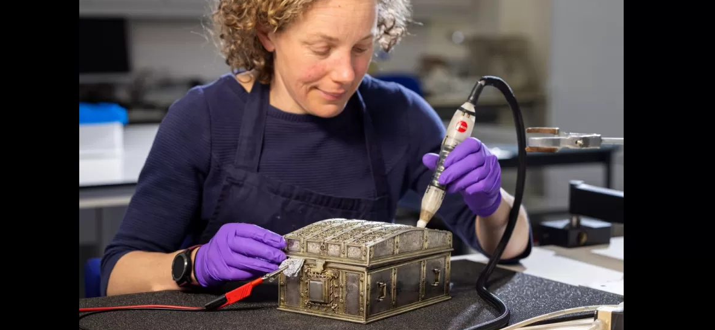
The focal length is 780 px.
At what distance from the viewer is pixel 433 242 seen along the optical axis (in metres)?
1.12

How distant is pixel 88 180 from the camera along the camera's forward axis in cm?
255

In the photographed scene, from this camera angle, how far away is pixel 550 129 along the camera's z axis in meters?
1.18

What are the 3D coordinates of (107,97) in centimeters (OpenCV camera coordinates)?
(-141, -38, 435)

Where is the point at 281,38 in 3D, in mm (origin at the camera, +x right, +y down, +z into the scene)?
(-133, -220, 1352)

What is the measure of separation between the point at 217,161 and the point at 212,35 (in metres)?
0.34

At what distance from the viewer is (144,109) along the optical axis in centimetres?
425

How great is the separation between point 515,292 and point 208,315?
0.47 meters

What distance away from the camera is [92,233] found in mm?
2440

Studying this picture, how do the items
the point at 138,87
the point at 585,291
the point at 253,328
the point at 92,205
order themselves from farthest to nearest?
1. the point at 138,87
2. the point at 92,205
3. the point at 585,291
4. the point at 253,328

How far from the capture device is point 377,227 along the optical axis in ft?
3.62

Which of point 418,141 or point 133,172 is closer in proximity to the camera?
point 418,141

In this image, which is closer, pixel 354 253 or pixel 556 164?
pixel 354 253

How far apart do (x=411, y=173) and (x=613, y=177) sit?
8.93ft

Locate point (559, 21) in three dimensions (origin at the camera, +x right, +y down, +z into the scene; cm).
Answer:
(126, -89, 483)

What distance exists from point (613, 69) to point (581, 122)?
386 mm

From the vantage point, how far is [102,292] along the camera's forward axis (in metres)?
1.38

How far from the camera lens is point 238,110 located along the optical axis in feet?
4.84

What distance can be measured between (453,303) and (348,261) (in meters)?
0.21

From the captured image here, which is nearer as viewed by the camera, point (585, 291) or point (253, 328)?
point (253, 328)

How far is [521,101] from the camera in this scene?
5.07 meters

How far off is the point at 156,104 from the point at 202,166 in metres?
2.99

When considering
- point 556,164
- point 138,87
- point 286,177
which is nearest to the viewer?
point 286,177
